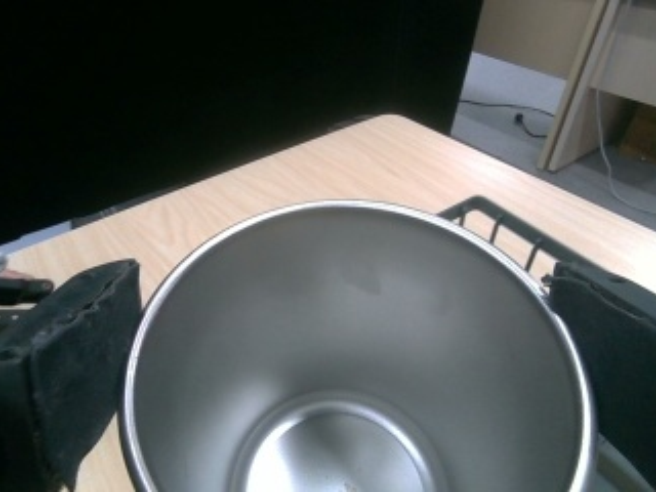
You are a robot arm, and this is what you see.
- Given 20 cm, is the shiny steel cup seen at <355, 306> nearer the camera than that?
- Yes
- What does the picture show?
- A shiny metal container seen from above between two dark gripper fingers, over a light wood-grain table with a dark wire rack or basket behind it.
- Between the shiny steel cup seen at <355, 306> and the surface at <622, 191>, how far is it? Use a full sentence.
- The vector from the surface at <622, 191> to the shiny steel cup seen at <355, 306> has a length of 179.6 cm.
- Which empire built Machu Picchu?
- The Inca Empire built Machu Picchu in the 15th century.
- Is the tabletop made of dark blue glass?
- No, the tabletop is a light wood-grain surface.
